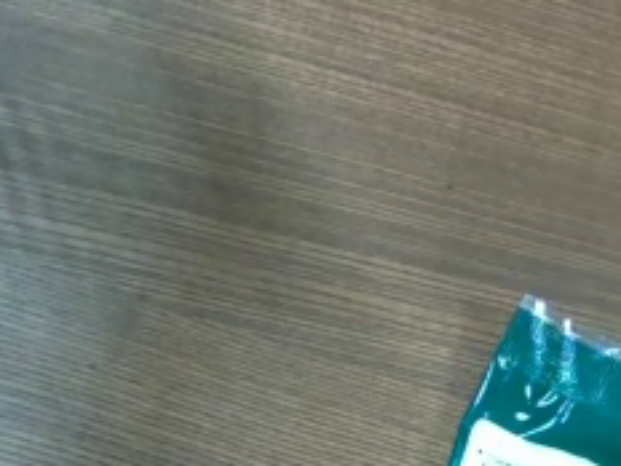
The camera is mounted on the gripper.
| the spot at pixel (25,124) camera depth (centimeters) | 31.7 |
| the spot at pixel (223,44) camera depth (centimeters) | 33.5 |
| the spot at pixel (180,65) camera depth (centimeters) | 33.0 |
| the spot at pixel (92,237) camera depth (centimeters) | 30.7 |
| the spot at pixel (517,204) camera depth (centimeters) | 32.7 |
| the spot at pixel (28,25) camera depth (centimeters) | 32.8 |
